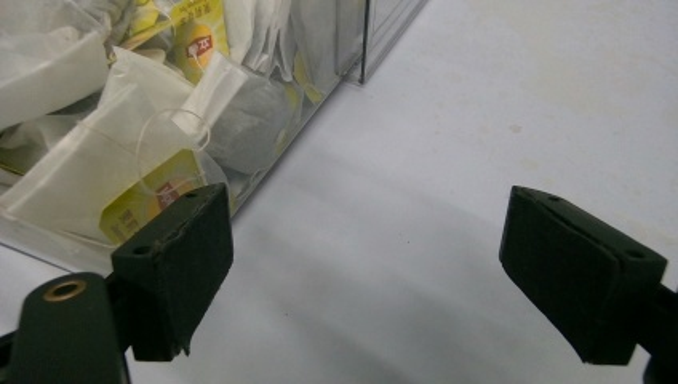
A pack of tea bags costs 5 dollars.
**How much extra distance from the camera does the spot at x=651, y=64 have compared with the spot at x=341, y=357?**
7.6 cm.

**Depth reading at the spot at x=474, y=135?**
16.3 cm.

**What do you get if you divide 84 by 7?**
Dividing 84 by 7 gives 12.

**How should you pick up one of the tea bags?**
Pinch it gently by its paper wrapper or tag so that it doesn't tear.

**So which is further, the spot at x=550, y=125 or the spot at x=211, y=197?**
The spot at x=550, y=125.

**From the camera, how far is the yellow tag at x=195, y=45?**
12.5 cm.

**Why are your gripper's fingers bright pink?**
They aren't pink; they're black.

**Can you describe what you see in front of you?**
I see a clear plastic container of tea bags with yellow tags on a white surface, with my two dark gripper fingers in front.

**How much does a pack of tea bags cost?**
5 dollars.

